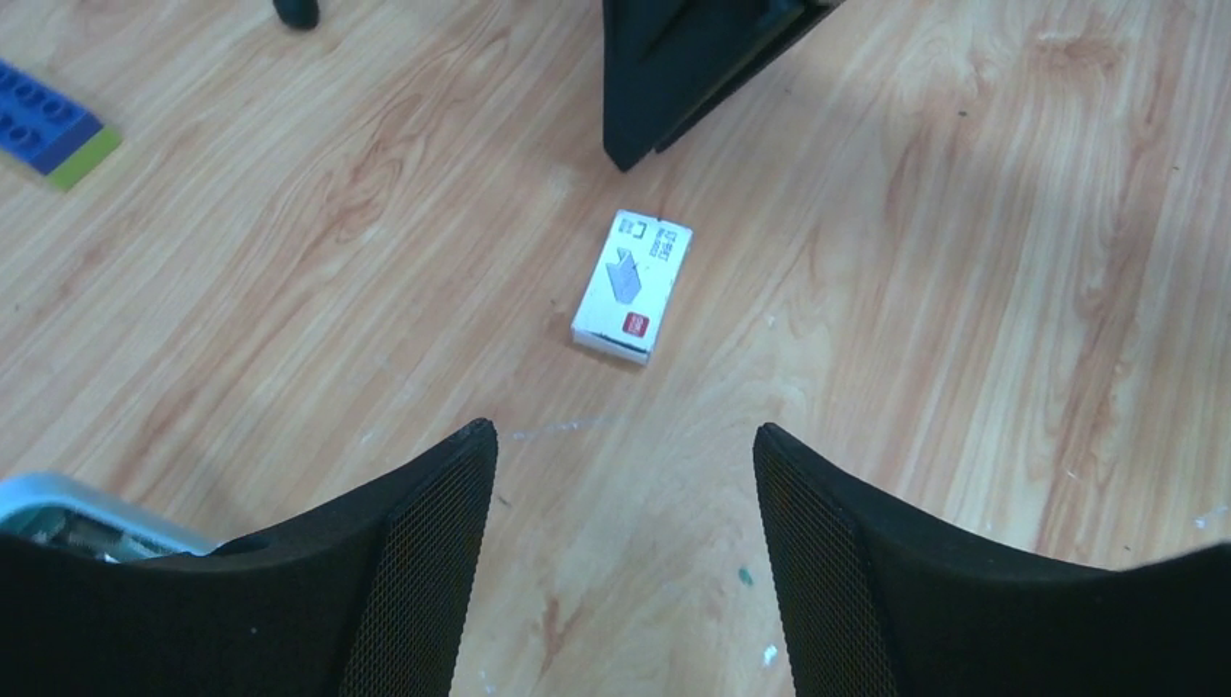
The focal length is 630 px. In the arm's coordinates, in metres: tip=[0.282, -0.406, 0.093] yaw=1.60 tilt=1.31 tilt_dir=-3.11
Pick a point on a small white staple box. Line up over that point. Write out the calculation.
Small white staple box: pixel (617, 323)
Where the gripper would land: (626, 502)
Offset right in the image: about -0.004 m
Offset up in the image: about 0.061 m
Image right, in the arm's axes = (cos(yaw), sin(yaw)) = (cos(1.60), sin(1.60)) = (-0.029, 1.000)
Image up, in the arm's axes = (-sin(yaw), cos(yaw)) = (-1.000, -0.029)
Move = offset right * image right + offset up * image up = -0.004 * (-0.029, 1.000) + 0.061 * (-1.000, -0.029) = (-0.061, -0.006) m
New position = tip + move = (0.282, -0.406) + (-0.061, -0.006) = (0.221, -0.412) m
Length of the move = sqrt((-0.061)^2 + (-0.006)^2) = 0.061 m
Lined up already (within 0.02 m)? 0.061 >= 0.02, so no
